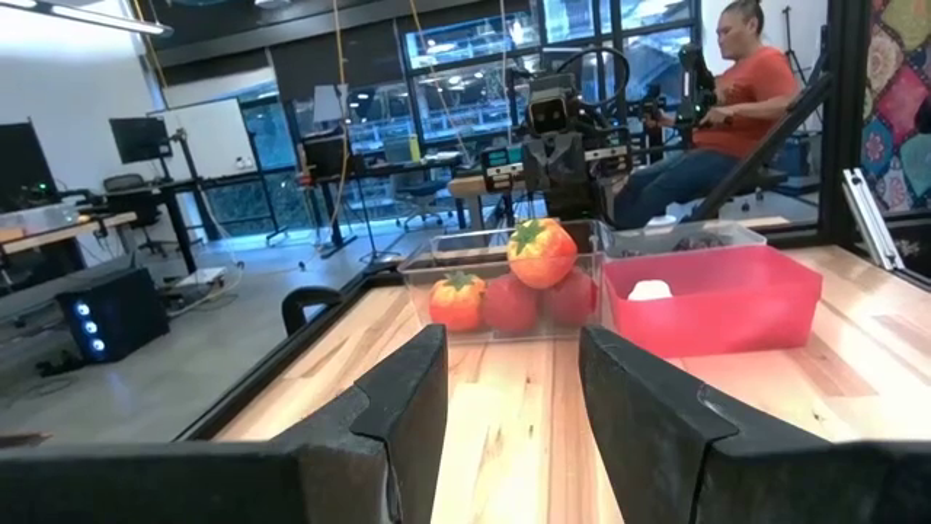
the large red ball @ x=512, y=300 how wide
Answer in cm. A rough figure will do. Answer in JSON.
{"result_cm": 6}
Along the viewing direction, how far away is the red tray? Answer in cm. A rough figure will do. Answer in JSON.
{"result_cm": 43}
